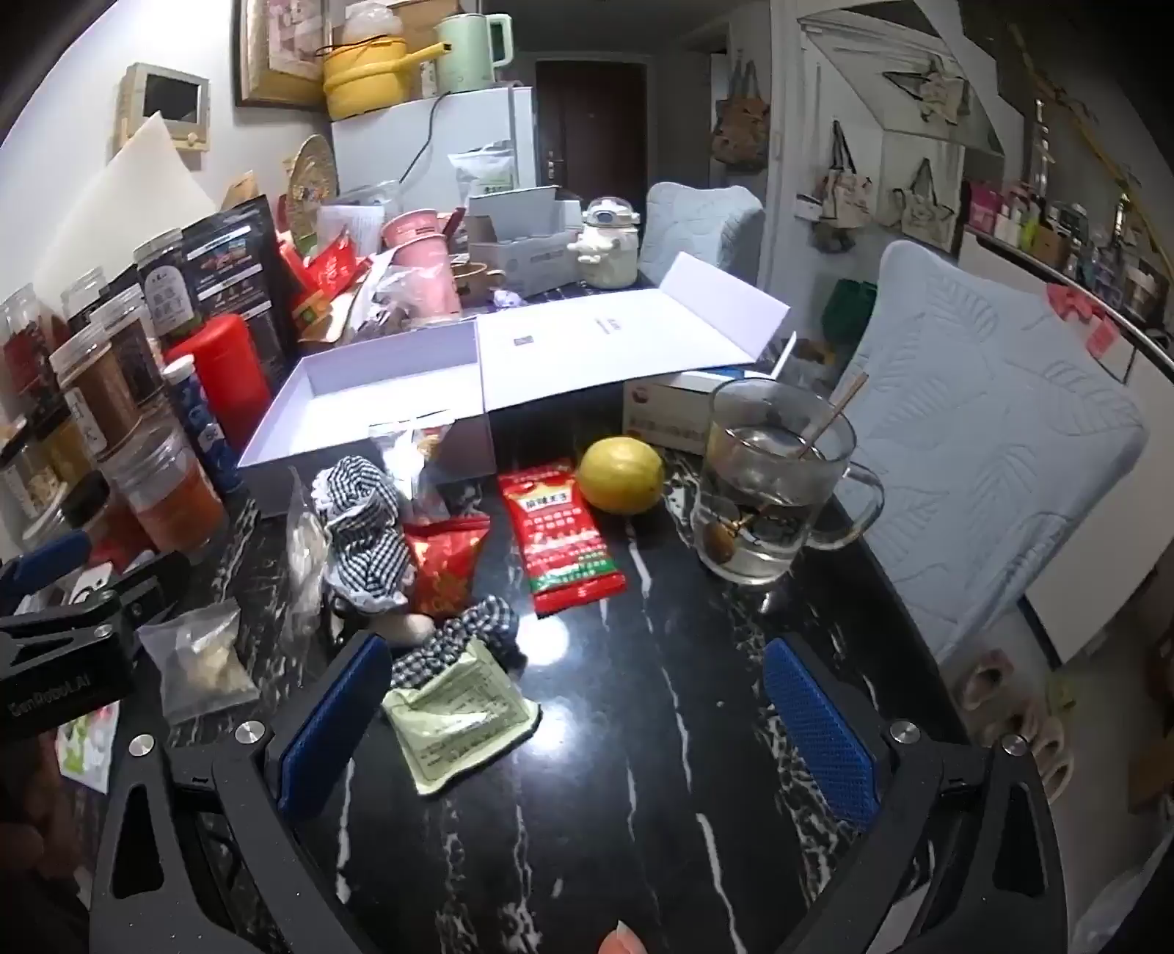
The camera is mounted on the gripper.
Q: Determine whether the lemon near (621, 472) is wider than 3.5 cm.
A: Yes
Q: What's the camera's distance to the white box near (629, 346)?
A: About 37.7 cm
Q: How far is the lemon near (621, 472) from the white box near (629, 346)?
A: About 14.4 cm
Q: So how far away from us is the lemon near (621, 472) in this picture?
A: About 29.4 cm
